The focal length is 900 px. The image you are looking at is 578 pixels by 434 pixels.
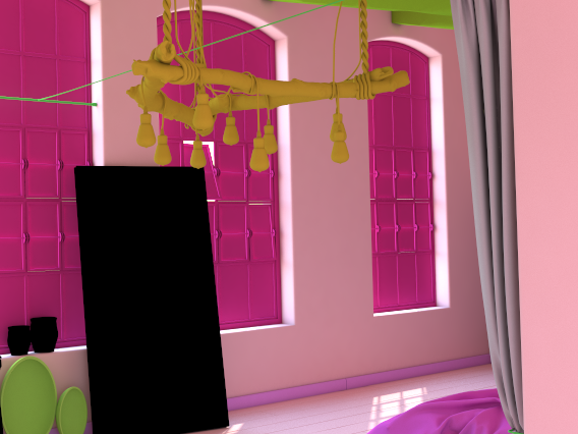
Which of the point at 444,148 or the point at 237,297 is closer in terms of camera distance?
the point at 237,297

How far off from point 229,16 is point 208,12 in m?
0.25

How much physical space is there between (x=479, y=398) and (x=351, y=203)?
3.67 meters

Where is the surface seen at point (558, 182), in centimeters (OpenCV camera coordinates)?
(104, -13, 351)

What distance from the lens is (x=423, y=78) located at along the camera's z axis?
10.5 metres

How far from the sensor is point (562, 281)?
3.50m

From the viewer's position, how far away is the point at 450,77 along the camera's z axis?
1043 cm

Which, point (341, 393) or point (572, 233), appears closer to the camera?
point (572, 233)

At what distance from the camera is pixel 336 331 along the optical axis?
915 centimetres

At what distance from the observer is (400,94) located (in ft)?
33.4

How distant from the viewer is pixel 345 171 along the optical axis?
929cm

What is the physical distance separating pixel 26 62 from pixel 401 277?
4809 mm

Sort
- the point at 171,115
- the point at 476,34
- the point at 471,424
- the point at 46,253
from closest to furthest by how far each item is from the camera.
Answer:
the point at 476,34 → the point at 171,115 → the point at 471,424 → the point at 46,253

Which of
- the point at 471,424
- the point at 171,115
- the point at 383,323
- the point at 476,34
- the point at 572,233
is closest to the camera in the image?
the point at 572,233

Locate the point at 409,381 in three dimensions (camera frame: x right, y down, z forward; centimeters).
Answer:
(127, 173, 957)

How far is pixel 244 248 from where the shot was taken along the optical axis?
8695mm

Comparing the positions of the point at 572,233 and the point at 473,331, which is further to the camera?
the point at 473,331

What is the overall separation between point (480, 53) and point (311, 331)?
542 cm

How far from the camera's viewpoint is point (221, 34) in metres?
8.58

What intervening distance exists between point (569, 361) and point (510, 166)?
32.1 inches

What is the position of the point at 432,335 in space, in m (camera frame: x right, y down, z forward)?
(1.60, 1.32, 10.09)

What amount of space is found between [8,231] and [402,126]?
478 centimetres

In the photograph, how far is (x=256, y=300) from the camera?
878cm
